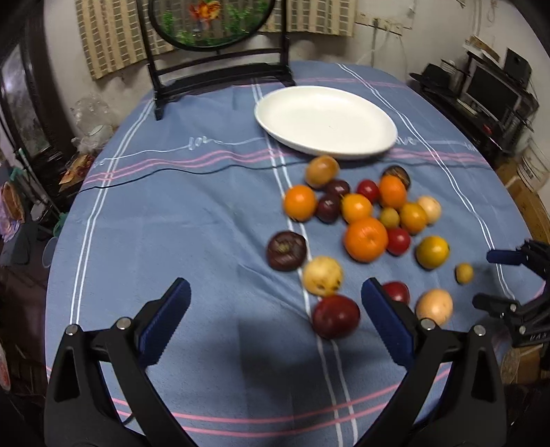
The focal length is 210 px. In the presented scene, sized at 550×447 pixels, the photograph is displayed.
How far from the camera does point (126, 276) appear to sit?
0.202 meters

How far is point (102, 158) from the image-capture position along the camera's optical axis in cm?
31.1

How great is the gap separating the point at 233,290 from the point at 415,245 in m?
0.215

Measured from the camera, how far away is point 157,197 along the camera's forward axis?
0.263 m

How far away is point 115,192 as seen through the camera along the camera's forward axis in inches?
10.66

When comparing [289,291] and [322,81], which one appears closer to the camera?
[289,291]

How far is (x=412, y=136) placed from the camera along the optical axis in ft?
1.111

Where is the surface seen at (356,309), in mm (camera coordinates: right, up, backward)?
(67, -71, -156)

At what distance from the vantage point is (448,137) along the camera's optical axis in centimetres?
34.4

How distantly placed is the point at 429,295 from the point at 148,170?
41.3cm

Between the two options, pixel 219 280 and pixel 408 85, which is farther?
pixel 408 85

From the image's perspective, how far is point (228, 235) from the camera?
0.232 metres

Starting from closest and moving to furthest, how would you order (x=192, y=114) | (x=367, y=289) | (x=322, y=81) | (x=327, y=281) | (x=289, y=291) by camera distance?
1. (x=367, y=289)
2. (x=327, y=281)
3. (x=289, y=291)
4. (x=192, y=114)
5. (x=322, y=81)

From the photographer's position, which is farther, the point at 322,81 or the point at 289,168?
the point at 322,81

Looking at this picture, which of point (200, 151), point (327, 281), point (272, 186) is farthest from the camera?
point (200, 151)

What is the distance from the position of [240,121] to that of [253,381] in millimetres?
398

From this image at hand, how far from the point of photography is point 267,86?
476 mm

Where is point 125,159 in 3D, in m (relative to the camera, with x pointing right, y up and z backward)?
(-0.277, 0.117, -0.311)

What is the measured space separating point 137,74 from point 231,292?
4.291 ft

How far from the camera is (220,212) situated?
248 mm

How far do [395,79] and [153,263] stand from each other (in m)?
0.853

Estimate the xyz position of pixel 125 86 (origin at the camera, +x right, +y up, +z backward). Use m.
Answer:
(-0.882, 0.795, -0.818)

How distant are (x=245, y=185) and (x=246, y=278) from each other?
124 millimetres
